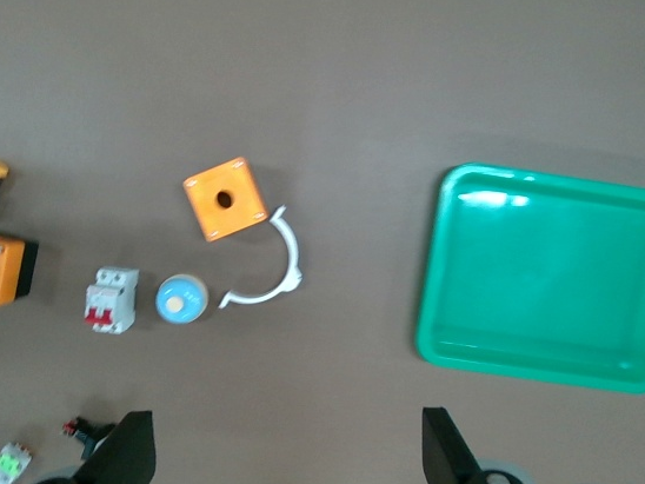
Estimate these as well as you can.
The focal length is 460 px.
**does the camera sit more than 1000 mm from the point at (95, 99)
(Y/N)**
N

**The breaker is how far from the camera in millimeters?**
539

